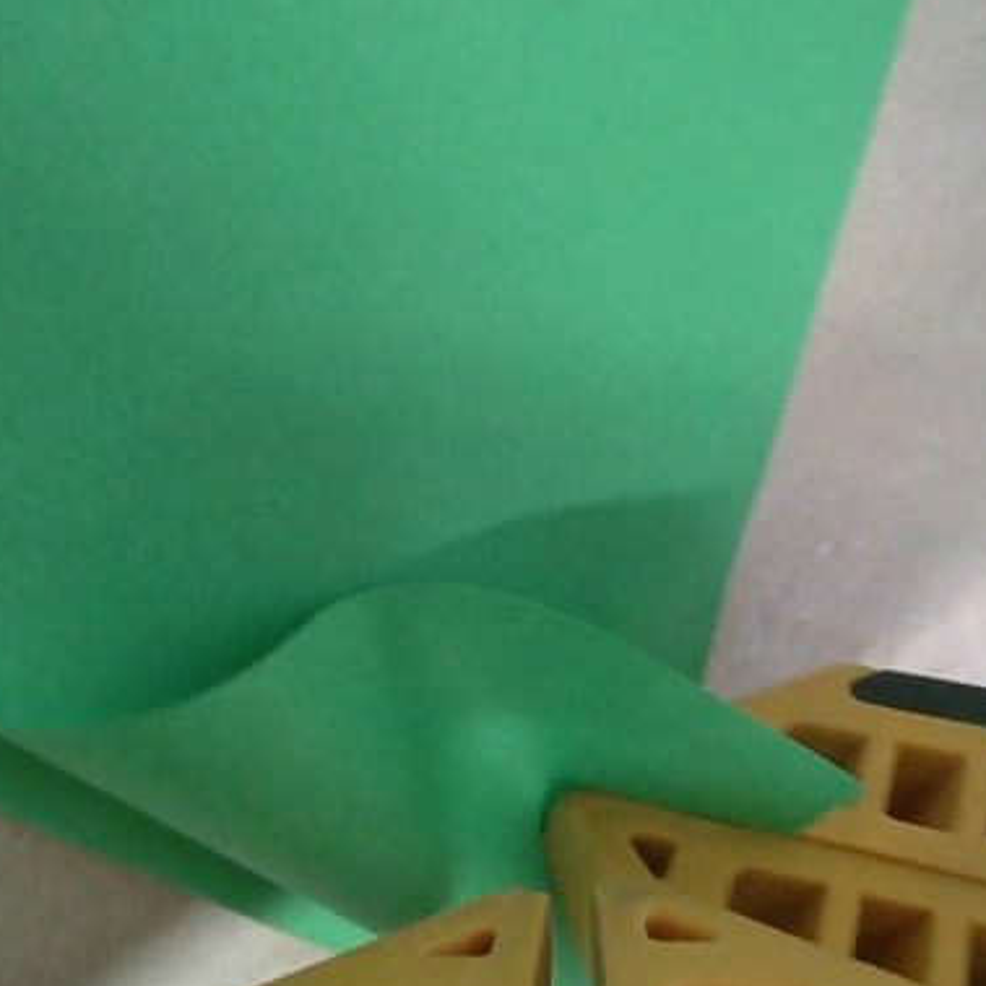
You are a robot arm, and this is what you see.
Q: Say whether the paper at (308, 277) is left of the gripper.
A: yes
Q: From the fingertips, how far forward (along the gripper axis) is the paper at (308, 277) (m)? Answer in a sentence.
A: The gripper's remaining advance to be level with the paper at (308, 277) is 0.009 m.
